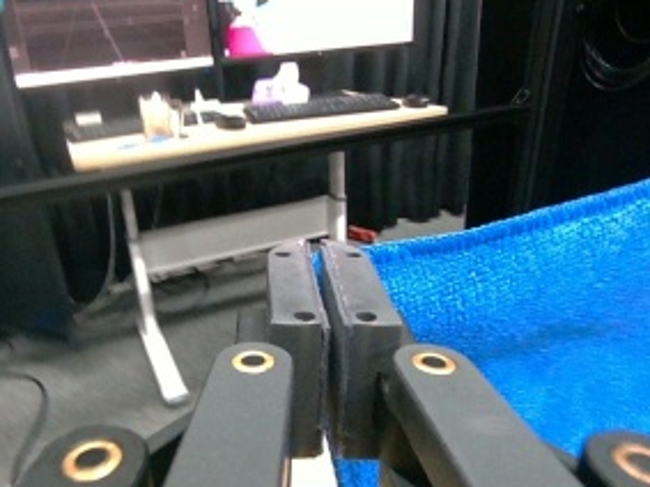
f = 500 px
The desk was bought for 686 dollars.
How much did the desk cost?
686 dollars
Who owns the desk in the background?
The photo can't tell me who owns the desk.
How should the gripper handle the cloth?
Pinch it firmly and lift slowly.
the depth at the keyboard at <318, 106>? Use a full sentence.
Along the camera's viewing axis, the keyboard at <318, 106> is 1.43 m out.
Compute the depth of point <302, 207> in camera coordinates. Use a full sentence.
The z-distance from the camera to point <302, 207> is 1.81 m.
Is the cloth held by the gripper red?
No, it's blue.
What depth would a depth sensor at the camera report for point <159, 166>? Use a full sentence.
From the viewpoint of this photo, point <159, 166> is 0.95 m away.
